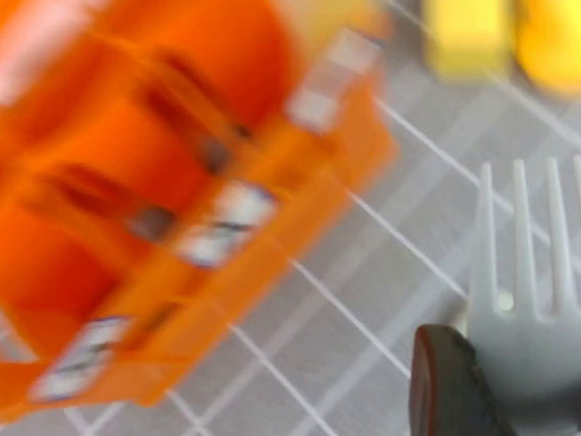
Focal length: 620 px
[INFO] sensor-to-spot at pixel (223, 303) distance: 30 centimeters
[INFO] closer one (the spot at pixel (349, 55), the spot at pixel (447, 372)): The spot at pixel (447, 372)
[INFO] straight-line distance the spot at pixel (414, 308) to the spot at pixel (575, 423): 22 centimeters
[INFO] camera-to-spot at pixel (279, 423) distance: 32 centimeters
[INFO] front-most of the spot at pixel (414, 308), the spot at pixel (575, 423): The spot at pixel (575, 423)
